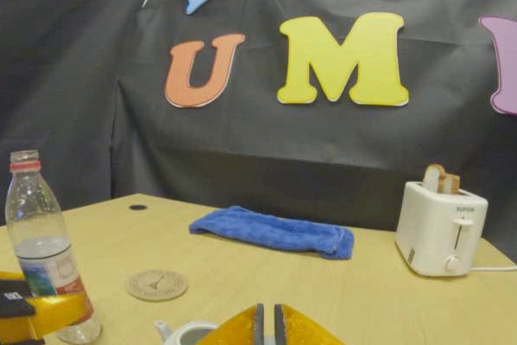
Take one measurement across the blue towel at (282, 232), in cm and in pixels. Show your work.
Actual span: about 33.3 cm
Endpoints: (202, 217), (352, 246)
Span in pixels = sqrt((352 - 202)^2 + (246 - 217)^2) = 153 px
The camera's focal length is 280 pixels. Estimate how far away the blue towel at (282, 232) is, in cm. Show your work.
Distance = focal length * actual span / span in pixels = 280 * 33.3 / 153 = 60.9 cm
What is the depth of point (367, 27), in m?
0.550
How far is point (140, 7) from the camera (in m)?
0.992
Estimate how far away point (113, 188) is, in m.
1.122
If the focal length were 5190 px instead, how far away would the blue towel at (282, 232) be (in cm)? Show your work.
Distance = focal length * actual span / span in pixels = 5190 * 33.3 / 153 = 1129.6 cm
